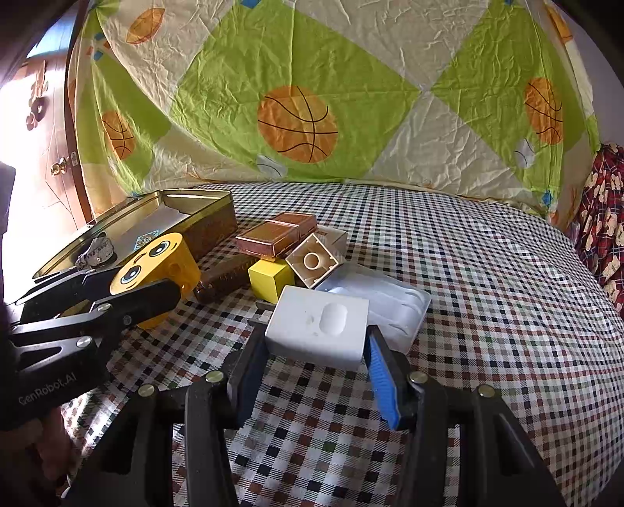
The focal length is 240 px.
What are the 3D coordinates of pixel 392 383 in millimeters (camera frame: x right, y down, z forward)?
(27, 40, 73)

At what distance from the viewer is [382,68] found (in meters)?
0.30

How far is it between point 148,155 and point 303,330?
2.080 feet

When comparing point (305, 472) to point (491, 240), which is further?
point (491, 240)

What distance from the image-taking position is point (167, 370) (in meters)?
0.14

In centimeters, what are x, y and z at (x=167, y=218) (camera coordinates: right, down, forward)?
(-24.6, -8.3, 34.1)

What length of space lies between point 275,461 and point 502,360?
17.1cm

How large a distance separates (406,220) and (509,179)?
0.30 metres

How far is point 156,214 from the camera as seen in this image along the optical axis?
1.136ft

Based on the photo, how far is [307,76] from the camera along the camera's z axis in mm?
327

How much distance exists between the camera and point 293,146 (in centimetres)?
41.3

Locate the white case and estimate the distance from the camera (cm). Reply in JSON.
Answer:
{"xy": [318, 325], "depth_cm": 11.0}

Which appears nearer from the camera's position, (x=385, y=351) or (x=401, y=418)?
(x=401, y=418)

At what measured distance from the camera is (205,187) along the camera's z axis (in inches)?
19.78

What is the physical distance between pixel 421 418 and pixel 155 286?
13.0cm

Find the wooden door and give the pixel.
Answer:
[51, 164]

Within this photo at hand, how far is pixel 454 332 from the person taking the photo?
0.527 ft

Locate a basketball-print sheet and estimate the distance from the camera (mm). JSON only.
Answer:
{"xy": [312, 116], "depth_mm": 374}

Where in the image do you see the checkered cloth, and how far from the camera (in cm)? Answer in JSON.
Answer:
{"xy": [487, 293], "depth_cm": 19.4}

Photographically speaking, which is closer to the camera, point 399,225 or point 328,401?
point 328,401

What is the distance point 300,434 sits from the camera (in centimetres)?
10.8
